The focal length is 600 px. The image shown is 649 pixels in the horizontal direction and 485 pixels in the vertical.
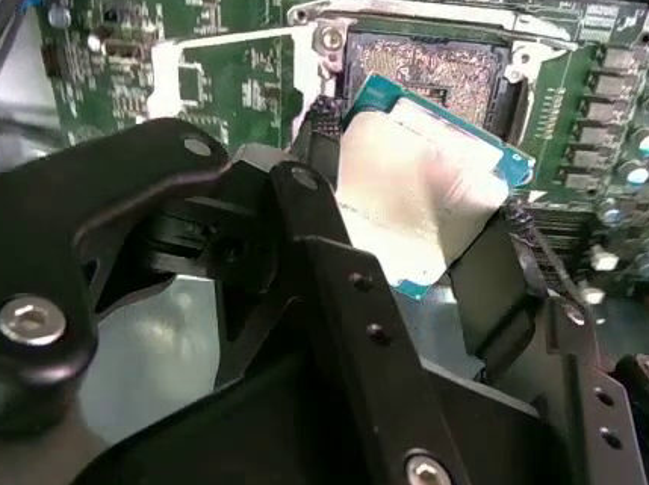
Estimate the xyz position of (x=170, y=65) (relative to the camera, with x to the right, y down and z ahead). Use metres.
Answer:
(-0.047, -0.054, 0.186)

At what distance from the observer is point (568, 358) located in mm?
99

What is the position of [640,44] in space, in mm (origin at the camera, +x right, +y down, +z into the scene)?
(116, -73, 210)

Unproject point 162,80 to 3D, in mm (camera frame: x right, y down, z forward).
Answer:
(-49, -50, 187)

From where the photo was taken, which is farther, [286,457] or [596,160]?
[596,160]

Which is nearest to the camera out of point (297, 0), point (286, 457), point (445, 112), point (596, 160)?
point (286, 457)

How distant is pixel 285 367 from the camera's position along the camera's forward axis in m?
0.08

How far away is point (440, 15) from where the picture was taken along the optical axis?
0.683 ft

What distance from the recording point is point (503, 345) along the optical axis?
0.12 metres

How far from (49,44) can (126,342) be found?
4.67 inches

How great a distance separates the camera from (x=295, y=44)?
0.21m

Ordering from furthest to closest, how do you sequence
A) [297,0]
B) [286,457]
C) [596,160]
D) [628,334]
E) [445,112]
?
[628,334] > [596,160] > [297,0] > [445,112] > [286,457]

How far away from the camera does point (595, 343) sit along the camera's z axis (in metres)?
0.11

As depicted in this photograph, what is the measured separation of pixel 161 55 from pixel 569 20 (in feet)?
0.46

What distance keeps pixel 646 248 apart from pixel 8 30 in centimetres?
26.3

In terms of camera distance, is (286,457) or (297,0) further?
(297,0)

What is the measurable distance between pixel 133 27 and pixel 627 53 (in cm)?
18.0

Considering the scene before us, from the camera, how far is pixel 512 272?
0.13 meters

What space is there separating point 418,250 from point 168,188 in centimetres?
7.4

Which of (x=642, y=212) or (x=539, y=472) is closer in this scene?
(x=539, y=472)

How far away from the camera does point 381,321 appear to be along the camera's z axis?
8.1 centimetres

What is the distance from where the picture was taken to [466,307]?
0.474ft

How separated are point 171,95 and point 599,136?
159mm
